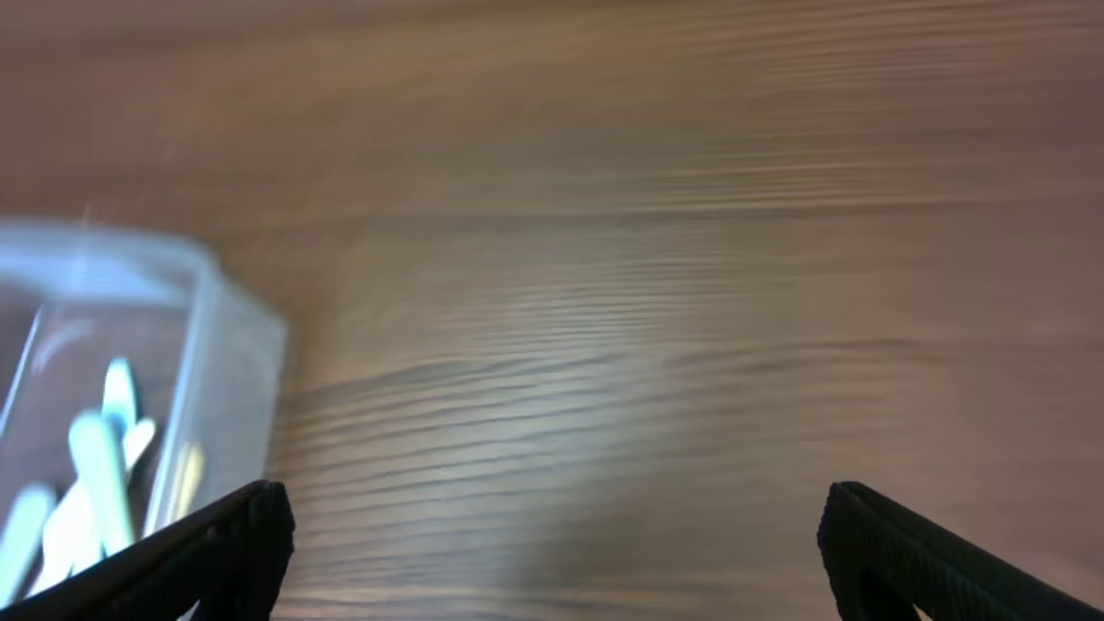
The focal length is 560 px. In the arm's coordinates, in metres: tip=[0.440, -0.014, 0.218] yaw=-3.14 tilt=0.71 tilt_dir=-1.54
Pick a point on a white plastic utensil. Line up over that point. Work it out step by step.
White plastic utensil: pixel (37, 499)
Spot straight below the gripper: (557, 483)
Offset right in the image ≈ -0.302 m
Offset up in the image ≈ -0.013 m
Image right, in the arm's axes = (cos(yaw), sin(yaw)) = (cos(-3.14), sin(-3.14)) = (-1.000, -0.002)
Image up, in the arm's axes = (-sin(yaw), cos(yaw)) = (0.002, -1.000)
Move = offset right × image right + offset up × image up = -0.302 × (-1.000, -0.002) + (-0.013) × (0.002, -1.000) = (0.302, 0.014) m
Target = tip + move = (0.440, -0.014) + (0.302, 0.014) = (0.742, 0.000) m
Distance to move = √(0.302² + 0.014²) = 0.302 m
Already lined up (within 0.02 m)? 0.302 ≥ 0.02, so no
